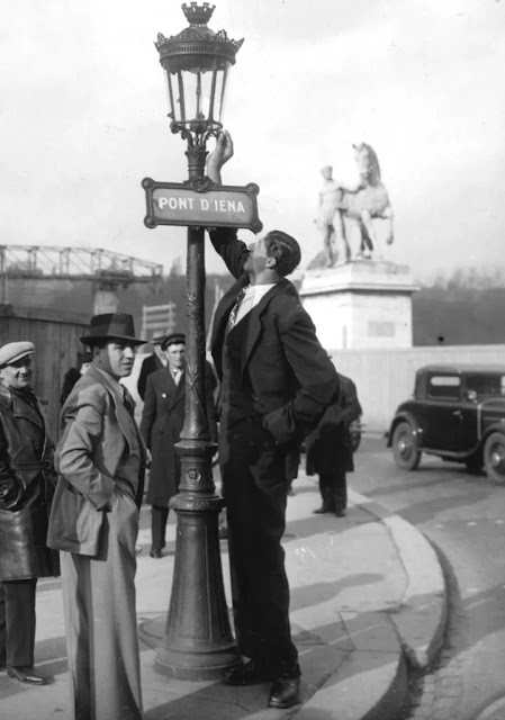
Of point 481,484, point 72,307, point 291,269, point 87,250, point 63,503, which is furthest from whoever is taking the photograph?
point 72,307

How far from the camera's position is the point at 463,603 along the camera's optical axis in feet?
24.4

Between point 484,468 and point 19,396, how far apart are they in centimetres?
1241

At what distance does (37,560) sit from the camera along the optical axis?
5.04 m

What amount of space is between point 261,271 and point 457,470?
12.0m

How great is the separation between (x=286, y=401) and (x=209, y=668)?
132 cm

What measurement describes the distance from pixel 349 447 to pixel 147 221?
21.3ft

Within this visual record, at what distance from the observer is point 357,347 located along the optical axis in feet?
96.4

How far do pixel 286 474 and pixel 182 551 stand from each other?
2.29 feet

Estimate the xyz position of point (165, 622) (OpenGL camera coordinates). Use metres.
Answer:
(-0.45, -1.37, -5.69)

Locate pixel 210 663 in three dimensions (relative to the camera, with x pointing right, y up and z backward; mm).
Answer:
(-197, -1432, -5133)

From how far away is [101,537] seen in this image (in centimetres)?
426

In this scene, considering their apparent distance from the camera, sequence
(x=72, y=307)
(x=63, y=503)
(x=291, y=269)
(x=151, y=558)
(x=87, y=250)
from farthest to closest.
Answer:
(x=72, y=307), (x=87, y=250), (x=151, y=558), (x=291, y=269), (x=63, y=503)

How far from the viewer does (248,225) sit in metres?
5.32

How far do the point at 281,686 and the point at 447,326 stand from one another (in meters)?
45.2

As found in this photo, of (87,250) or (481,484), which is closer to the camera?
(481,484)

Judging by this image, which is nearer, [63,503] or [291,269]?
[63,503]

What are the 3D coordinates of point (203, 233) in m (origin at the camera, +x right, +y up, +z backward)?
(-0.25, 0.63, -5.41)

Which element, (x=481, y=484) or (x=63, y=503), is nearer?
(x=63, y=503)

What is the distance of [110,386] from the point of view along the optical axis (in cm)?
445

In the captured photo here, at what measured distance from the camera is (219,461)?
200 inches

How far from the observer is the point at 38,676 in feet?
16.5

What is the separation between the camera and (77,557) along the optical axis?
4.30 metres
